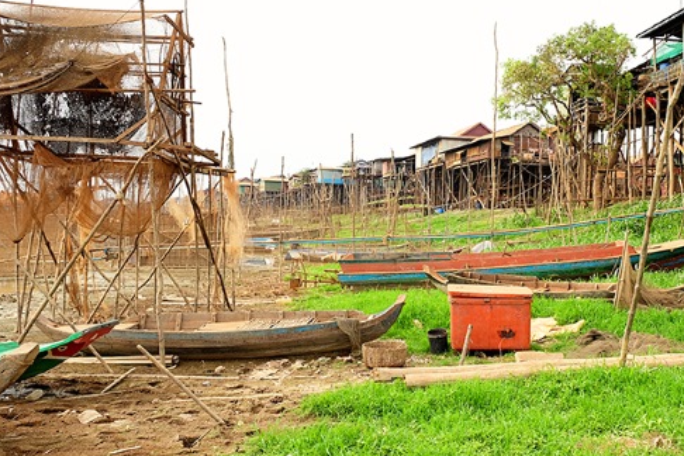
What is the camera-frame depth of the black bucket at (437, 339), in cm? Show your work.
Edge pixels: (437, 327), (437, 354)
Real size parallel to the image plane: about 38.6 cm
Size in pixels = 354 - 327 = 27 px
Focal length: about 560 px
Depth = focal length * real size / size in pixels = 560 * 38.6 / 27 = 800.6 cm
